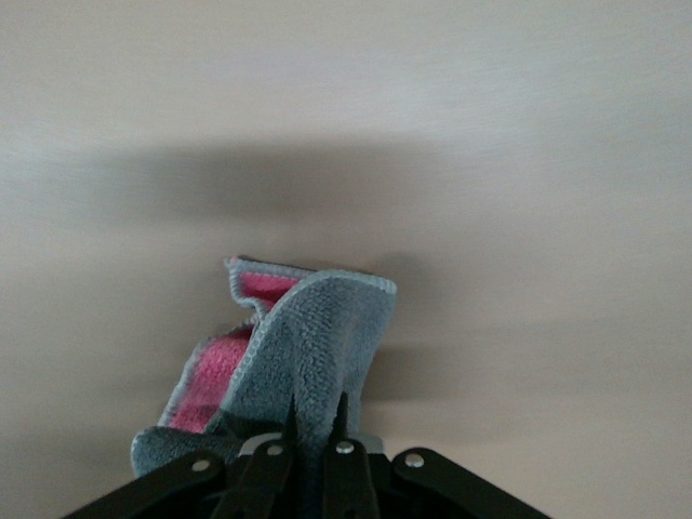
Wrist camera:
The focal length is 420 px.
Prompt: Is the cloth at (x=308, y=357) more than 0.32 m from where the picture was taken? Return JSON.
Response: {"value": false}

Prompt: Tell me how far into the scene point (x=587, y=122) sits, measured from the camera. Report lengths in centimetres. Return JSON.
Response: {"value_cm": 16.0}

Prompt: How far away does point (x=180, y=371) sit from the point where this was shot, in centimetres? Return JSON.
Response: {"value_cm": 19.2}

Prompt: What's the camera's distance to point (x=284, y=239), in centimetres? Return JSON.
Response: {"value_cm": 17.5}

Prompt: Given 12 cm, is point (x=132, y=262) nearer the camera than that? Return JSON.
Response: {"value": false}

